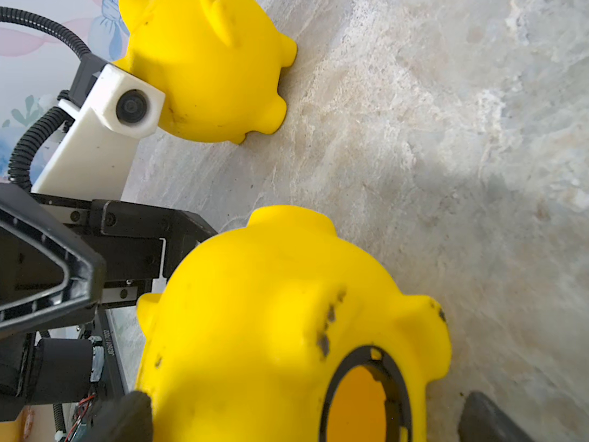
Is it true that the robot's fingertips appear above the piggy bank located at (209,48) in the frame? no
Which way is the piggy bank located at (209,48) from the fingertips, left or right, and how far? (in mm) 64 mm to the left
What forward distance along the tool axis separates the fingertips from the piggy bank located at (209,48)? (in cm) roughly 17.4 cm
